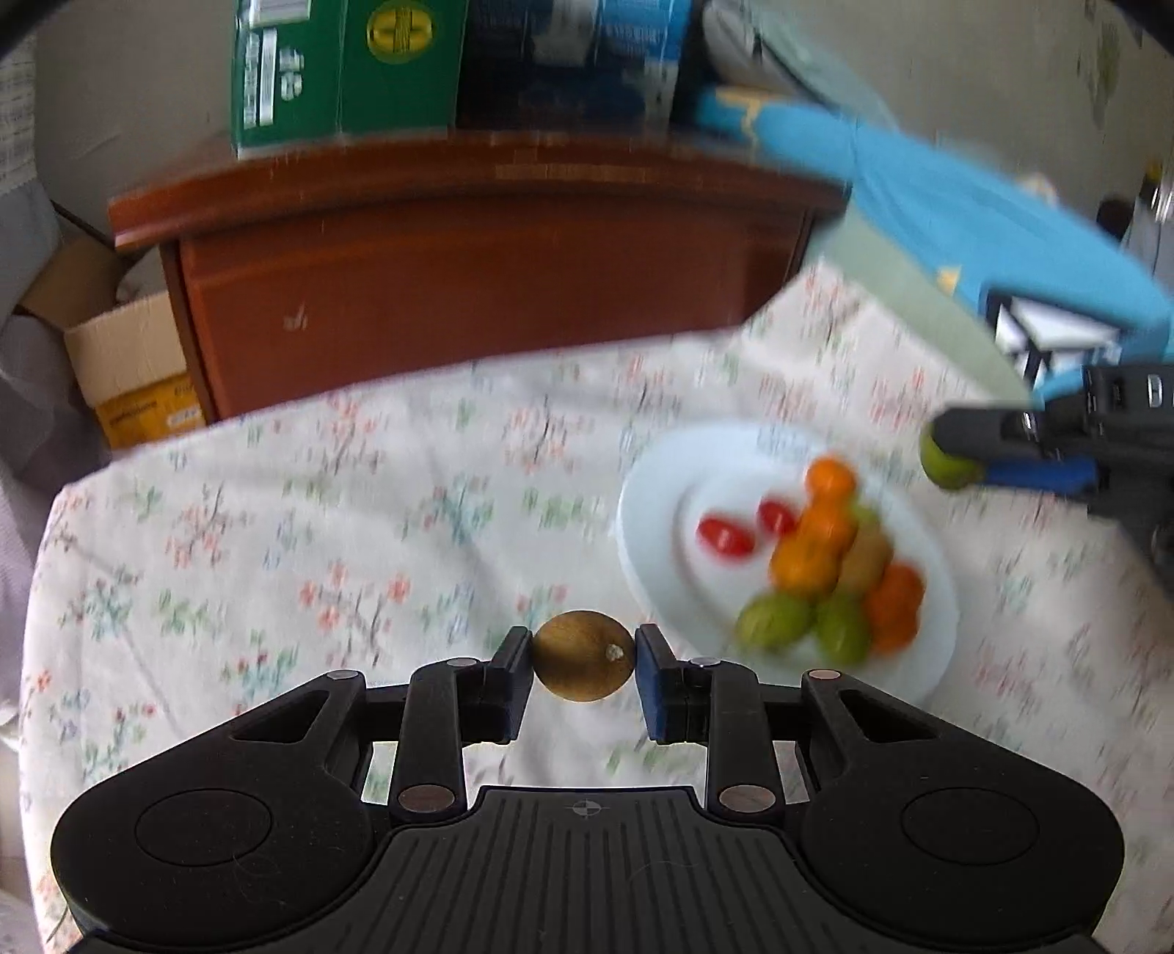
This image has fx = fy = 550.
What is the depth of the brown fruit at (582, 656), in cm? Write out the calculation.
Actual size ≈ 2.4 cm
Endpoints: (582, 610), (582, 701)
Size in pixels = 701 - 610 = 91 px
Distance from the camera = focal length · actual size / size in pixels = 550 · 2.4 / 91 = 14.5 cm
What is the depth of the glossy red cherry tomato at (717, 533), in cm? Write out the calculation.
Actual size ≈ 3.1 cm
Endpoints: (698, 524), (753, 550)
Size in pixels = √((753 - 698)² + (550 - 524)²) = 61 px
Distance from the camera = focal length · actual size / size in pixels = 550 · 3.1 / 61 = 28.0 cm
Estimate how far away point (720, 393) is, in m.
0.38
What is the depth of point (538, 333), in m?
0.35
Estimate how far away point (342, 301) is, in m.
0.27
